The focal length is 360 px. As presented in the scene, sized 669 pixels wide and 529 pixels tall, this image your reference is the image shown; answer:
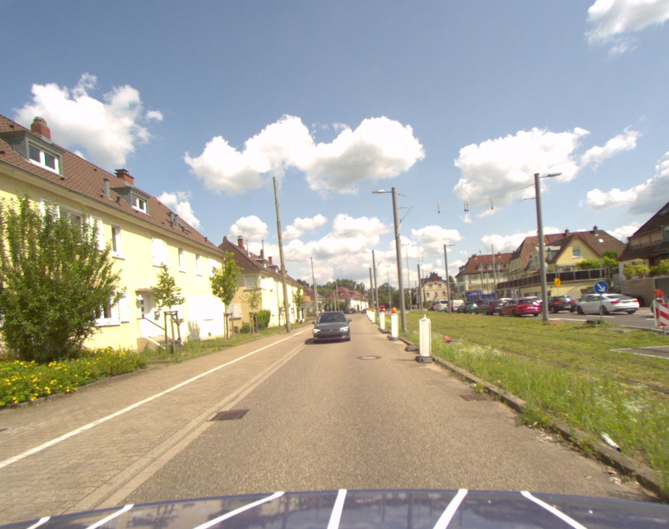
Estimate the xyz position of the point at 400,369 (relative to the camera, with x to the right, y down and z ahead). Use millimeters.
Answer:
(1777, 2792, 9171)

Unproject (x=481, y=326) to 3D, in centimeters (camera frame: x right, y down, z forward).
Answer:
(951, 403, 2239)

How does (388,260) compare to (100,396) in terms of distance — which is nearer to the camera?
(100,396)

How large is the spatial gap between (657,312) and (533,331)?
532cm

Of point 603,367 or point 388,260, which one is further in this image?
point 388,260

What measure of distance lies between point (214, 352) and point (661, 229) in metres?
43.1

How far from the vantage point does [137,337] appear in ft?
53.4

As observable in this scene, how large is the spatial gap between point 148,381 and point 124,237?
31.2 ft

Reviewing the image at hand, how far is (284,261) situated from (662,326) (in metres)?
22.1

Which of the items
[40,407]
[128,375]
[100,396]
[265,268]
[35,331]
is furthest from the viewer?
[265,268]

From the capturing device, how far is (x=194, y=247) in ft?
76.3

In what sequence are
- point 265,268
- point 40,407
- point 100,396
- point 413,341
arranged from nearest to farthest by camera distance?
point 40,407, point 100,396, point 413,341, point 265,268

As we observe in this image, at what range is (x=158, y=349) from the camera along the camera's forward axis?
16.0m

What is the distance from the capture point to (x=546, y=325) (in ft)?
60.2

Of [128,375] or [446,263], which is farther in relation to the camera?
[446,263]

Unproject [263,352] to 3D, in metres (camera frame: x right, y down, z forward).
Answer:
(-3.00, 3.74, 14.81)

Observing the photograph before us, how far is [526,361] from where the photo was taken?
9488 mm

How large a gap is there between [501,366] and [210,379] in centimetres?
733

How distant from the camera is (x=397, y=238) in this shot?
825 inches

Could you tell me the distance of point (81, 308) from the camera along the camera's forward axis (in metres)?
8.77

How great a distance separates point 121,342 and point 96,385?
7529 mm

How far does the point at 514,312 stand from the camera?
1090 inches

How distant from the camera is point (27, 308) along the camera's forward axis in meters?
7.86
